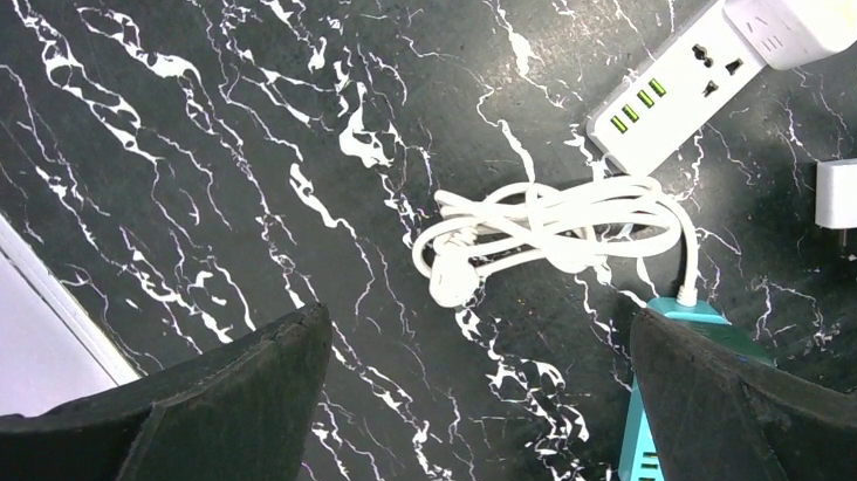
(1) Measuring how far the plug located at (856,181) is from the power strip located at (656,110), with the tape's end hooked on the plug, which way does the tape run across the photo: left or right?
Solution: Left
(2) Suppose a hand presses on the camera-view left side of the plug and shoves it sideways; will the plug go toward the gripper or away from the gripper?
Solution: Away from the gripper
